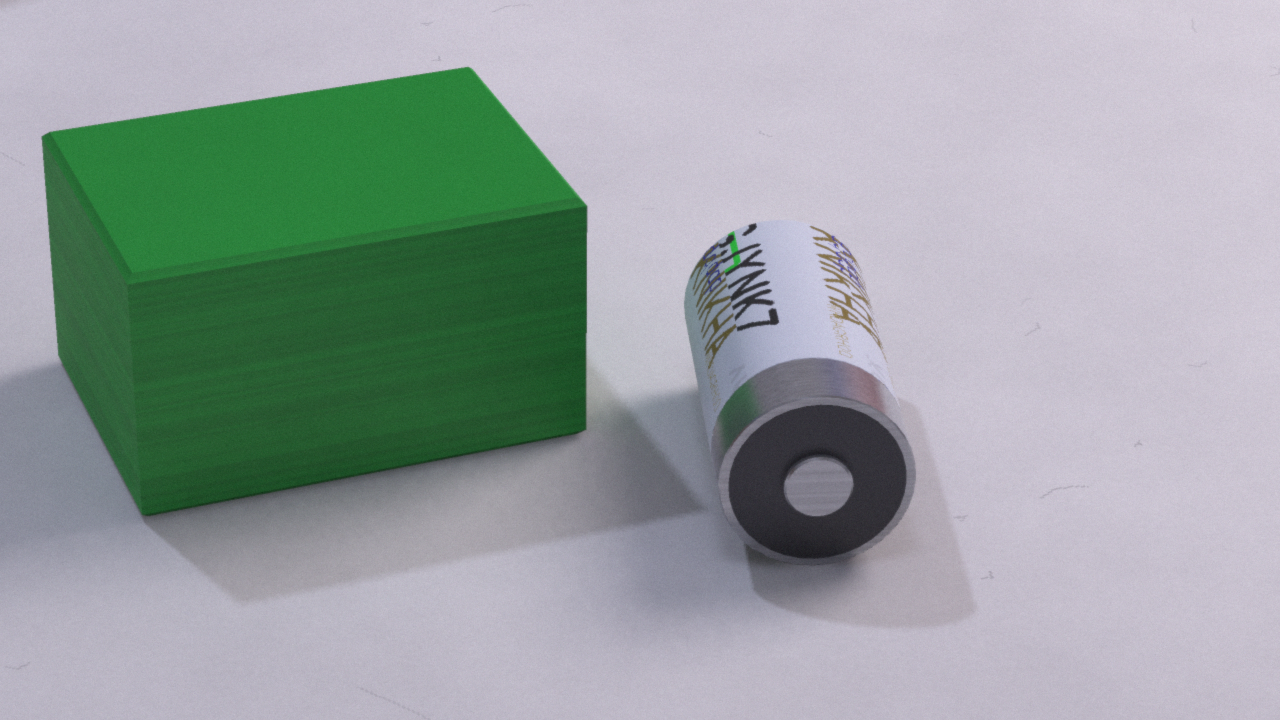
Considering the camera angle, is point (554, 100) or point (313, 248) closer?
point (313, 248)

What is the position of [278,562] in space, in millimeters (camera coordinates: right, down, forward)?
(-48, 27, 485)

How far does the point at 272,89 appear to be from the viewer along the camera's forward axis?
0.611 m

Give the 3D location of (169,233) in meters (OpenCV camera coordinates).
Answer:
(-0.062, -0.017, 0.486)

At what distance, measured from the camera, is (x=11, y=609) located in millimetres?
475

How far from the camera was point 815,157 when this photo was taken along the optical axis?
1.941ft

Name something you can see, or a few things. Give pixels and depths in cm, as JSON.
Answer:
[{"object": "block", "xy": [316, 286], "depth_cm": 48.6}]

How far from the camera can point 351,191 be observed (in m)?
0.497

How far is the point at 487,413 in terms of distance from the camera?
1.661ft

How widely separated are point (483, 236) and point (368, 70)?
0.433 ft

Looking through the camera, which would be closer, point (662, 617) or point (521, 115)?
point (662, 617)

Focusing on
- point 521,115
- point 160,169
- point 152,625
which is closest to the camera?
point 152,625

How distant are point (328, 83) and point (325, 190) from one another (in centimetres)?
11.9

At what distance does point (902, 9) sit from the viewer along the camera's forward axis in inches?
25.30

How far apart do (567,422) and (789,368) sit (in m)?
0.044

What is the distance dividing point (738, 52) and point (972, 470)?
0.459ft

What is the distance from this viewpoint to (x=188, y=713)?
0.455m

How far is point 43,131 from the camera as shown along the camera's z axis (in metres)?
0.597
